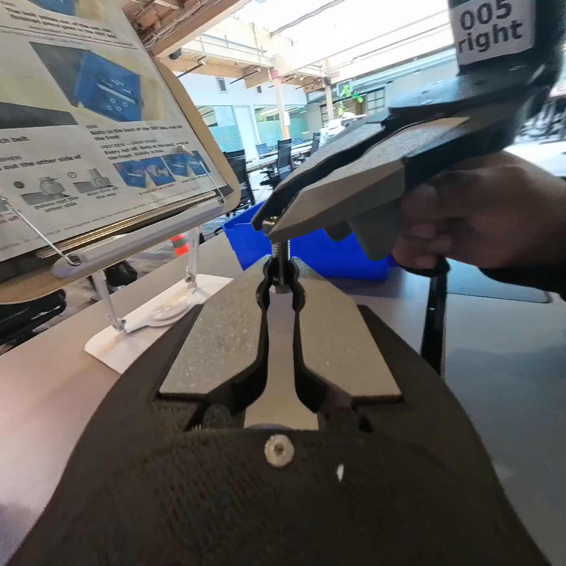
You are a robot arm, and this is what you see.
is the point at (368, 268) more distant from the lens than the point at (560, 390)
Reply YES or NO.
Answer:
YES
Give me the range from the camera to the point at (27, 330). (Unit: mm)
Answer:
1471
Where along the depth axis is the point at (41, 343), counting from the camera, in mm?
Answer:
405
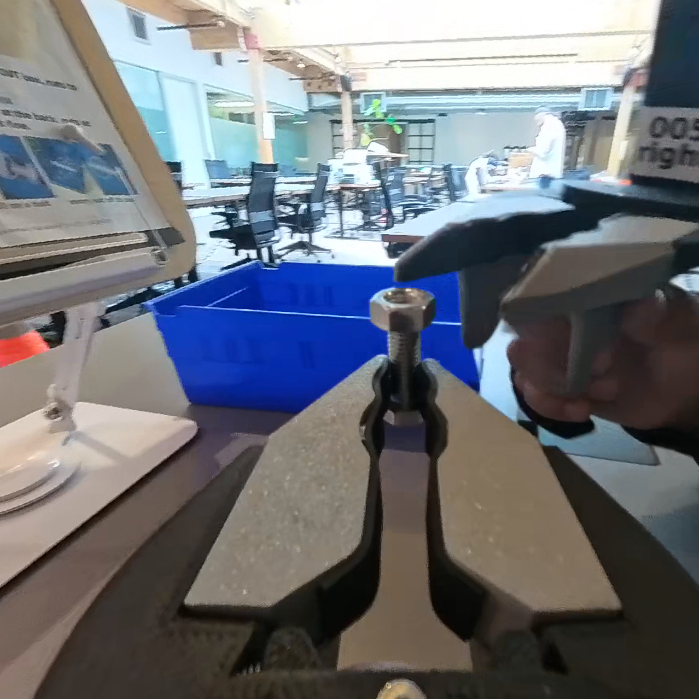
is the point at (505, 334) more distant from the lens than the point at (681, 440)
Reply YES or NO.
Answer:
YES
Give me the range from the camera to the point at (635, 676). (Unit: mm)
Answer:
47
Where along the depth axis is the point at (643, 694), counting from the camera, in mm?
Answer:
45
